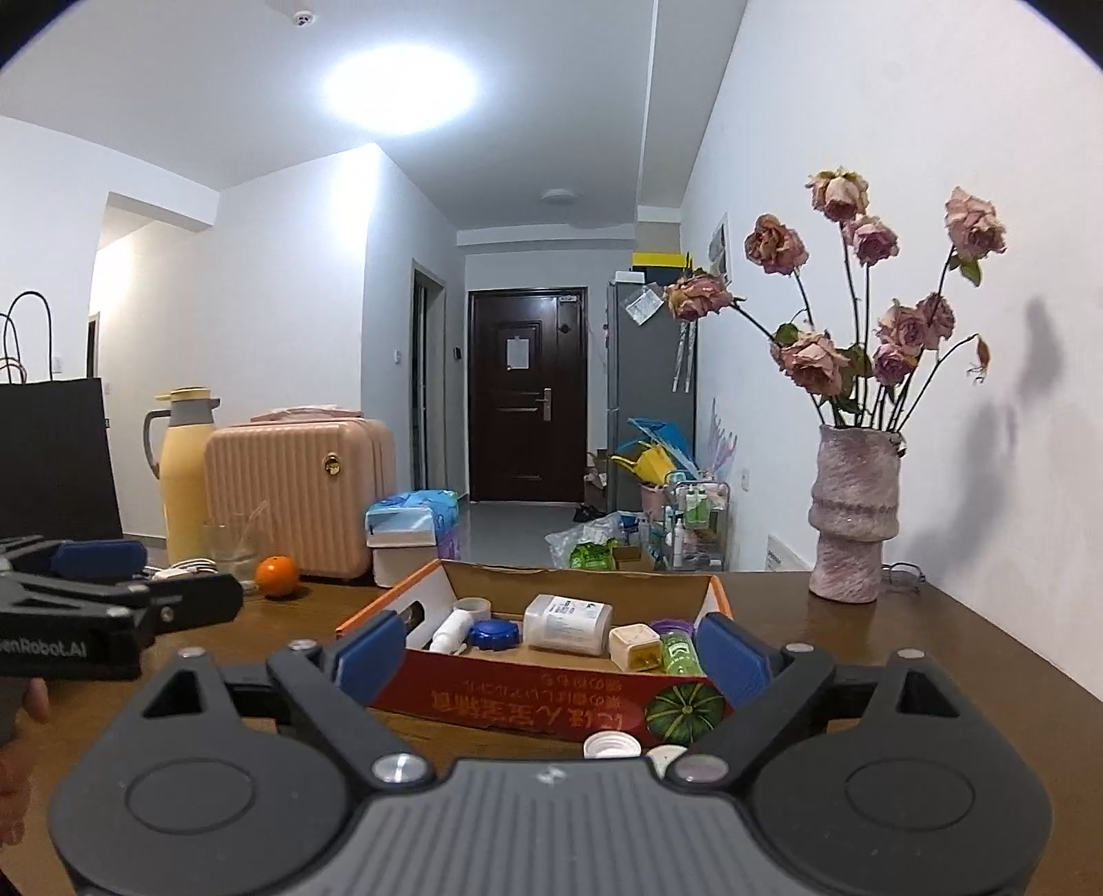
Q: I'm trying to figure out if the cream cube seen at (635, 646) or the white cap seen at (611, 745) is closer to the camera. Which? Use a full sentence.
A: In this photo, of the cream cube seen at (635, 646) and the white cap seen at (611, 745), the one closer to the camera is the white cap.
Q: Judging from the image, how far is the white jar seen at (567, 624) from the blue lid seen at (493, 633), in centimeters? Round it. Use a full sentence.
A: The segment joining the white jar seen at (567, 624) and the blue lid seen at (493, 633) has a length of 8 centimeters.
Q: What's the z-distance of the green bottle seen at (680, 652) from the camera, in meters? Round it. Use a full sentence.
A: Seen from the camera, the green bottle seen at (680, 652) lies at a depth of 0.45 meters.
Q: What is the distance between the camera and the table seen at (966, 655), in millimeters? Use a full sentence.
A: In camera coordinates, the table seen at (966, 655) has a depth of 430 millimeters.
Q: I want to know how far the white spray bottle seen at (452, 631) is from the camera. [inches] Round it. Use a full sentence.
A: From where the picture was taken, the white spray bottle seen at (452, 631) is about 20 inches away.
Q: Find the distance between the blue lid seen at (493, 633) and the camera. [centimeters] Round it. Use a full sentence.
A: The blue lid seen at (493, 633) lies at roughly 53 centimeters from the camera.
